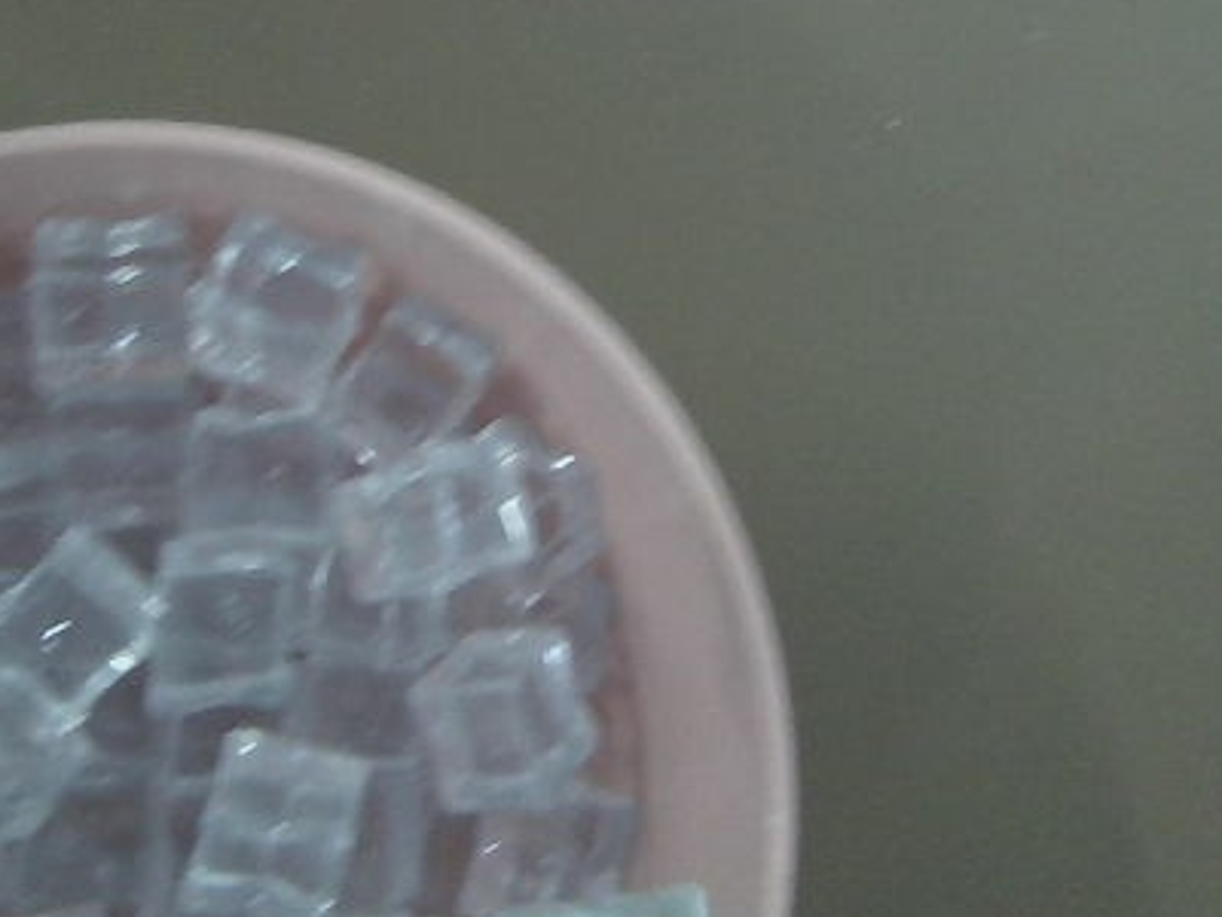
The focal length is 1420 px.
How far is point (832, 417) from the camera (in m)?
0.31
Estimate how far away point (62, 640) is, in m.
0.23
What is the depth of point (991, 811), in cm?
30.3
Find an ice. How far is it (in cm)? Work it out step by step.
Location: (502, 713)
Edge pixels: (479, 635), (529, 805)
Span in the image = √((529 − 479)² + (805 − 635)²) = 177 px
Physical span ≈ 2.8 cm
Distance = focal length × physical span / span in the image = 1420 × 2.8 / 177 = 22.5 cm
